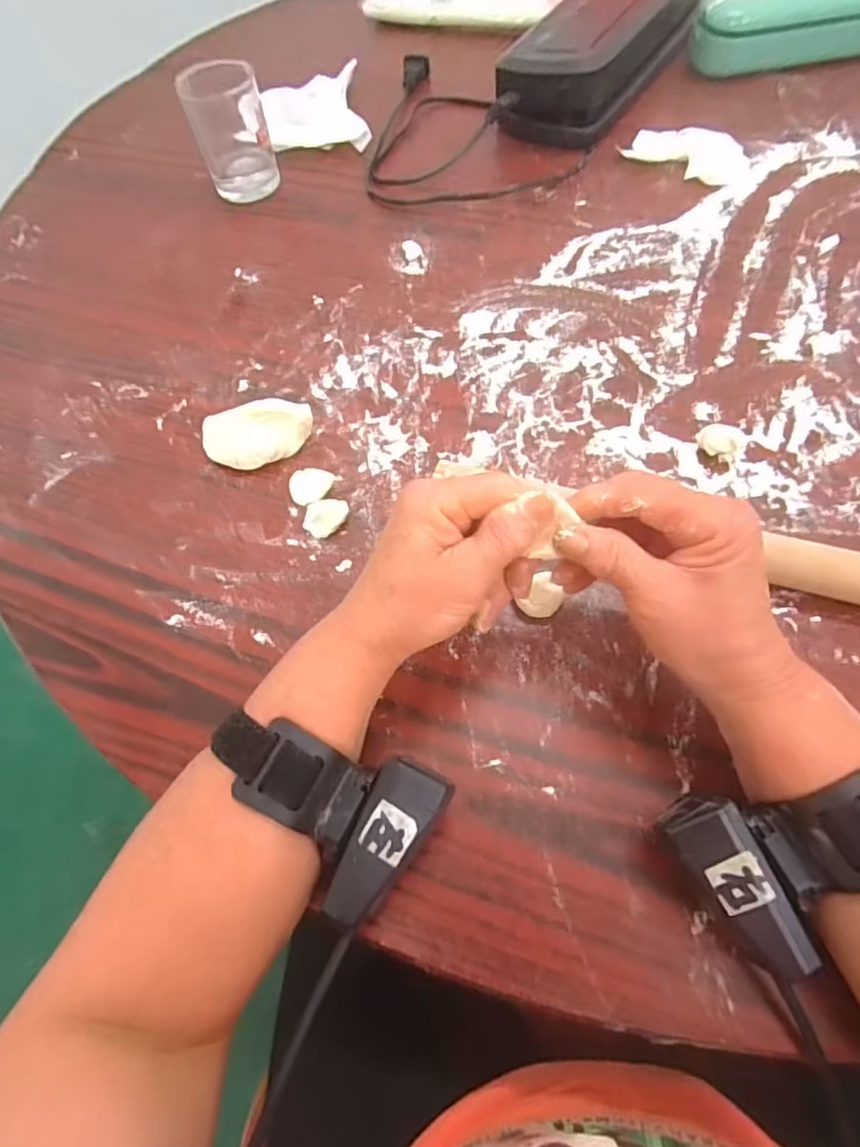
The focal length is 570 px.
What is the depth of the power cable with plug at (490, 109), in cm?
53.5
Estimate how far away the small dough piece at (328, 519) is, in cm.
36.0
